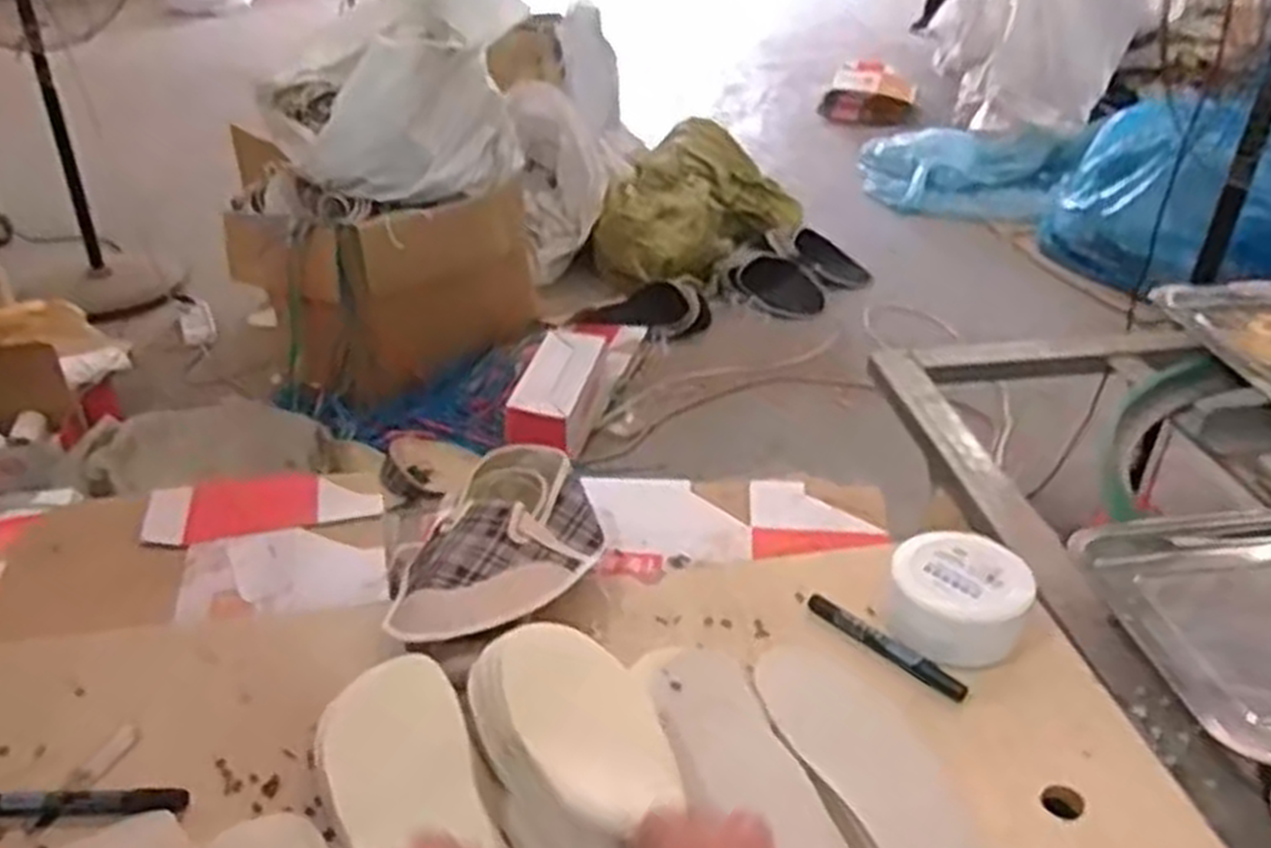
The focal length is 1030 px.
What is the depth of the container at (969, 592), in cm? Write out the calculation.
Endpoints: (884, 600), (1036, 600)
Physical size ~ 11.5 cm
Apparent size = 1036 - 884 = 152 px
Distance = focal length * physical size / apparent size = 1030 * 11.5 / 152 = 77.9 cm
